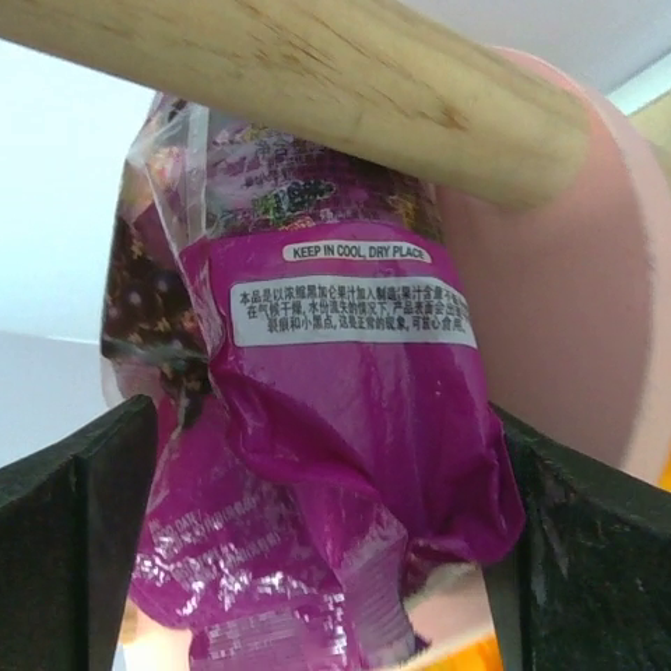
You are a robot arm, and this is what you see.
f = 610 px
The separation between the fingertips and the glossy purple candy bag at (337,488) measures 48 mm.
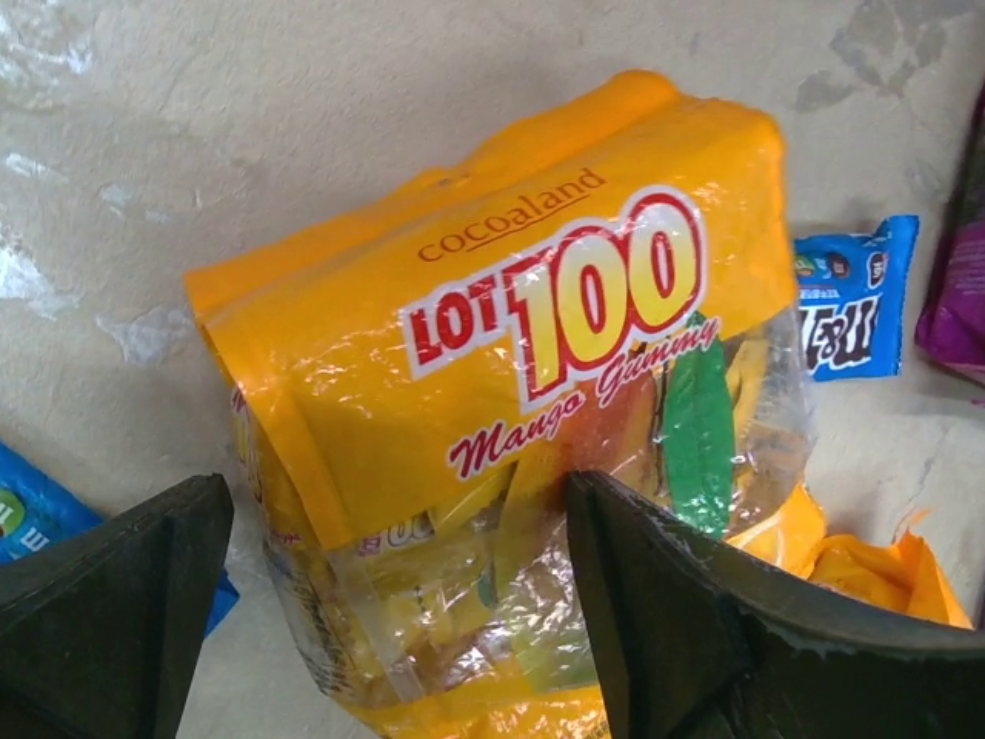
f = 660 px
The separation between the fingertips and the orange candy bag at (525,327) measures 48 mm.
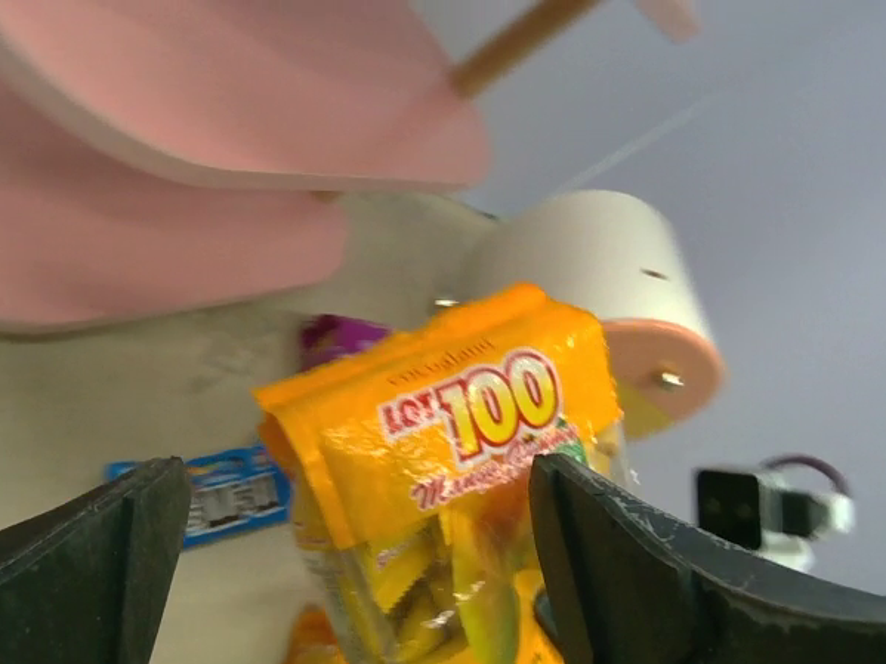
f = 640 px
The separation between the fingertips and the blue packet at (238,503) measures 293 mm.
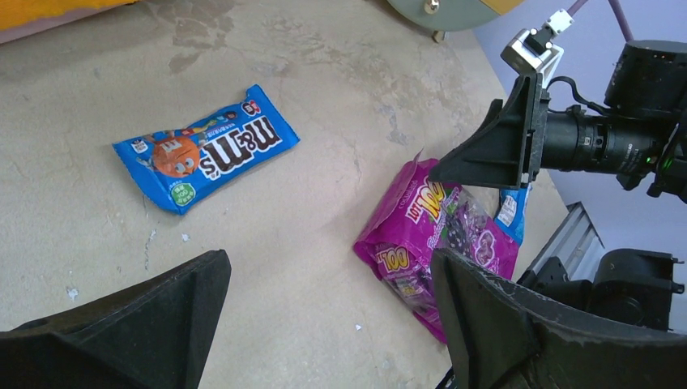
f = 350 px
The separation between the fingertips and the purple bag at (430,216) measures 193 mm.
